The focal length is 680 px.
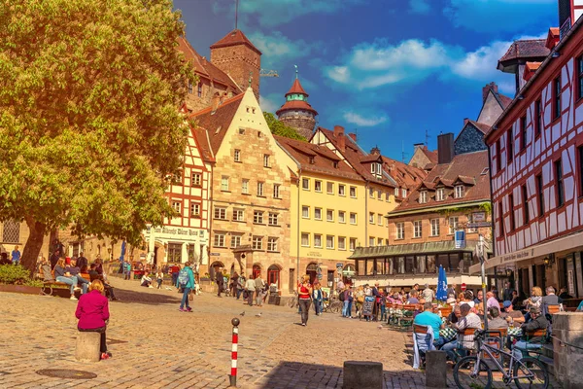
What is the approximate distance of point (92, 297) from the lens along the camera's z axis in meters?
11.8

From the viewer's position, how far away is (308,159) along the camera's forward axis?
65562mm

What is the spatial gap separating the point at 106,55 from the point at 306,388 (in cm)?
1674

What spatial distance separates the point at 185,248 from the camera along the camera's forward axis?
5238cm

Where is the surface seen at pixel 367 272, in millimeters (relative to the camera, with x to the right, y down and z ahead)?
(6497, 6663, 58000)

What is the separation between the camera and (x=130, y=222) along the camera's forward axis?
2378cm

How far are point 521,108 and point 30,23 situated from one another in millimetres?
18928

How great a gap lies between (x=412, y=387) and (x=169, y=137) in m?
16.9

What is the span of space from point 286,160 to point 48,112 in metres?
39.7

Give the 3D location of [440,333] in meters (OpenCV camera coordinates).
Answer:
(3.05, 2.83, 13.91)

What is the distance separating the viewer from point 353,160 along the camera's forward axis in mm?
71000

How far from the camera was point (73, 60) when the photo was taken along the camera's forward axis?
23203 mm

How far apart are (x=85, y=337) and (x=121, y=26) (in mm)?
15357

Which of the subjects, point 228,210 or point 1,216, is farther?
point 228,210

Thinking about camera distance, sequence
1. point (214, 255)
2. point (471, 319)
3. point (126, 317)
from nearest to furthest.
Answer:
point (471, 319), point (126, 317), point (214, 255)

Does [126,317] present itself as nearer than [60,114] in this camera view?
Yes

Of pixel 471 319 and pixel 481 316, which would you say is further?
pixel 481 316

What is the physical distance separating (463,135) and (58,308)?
49.4 meters

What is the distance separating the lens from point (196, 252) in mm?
52812

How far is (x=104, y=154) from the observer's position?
23.4m

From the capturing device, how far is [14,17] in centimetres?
2303

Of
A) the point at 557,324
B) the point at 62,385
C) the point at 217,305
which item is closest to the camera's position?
the point at 62,385

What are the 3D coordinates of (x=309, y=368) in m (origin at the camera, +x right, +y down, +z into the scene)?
(0.33, 3.20, 12.58)
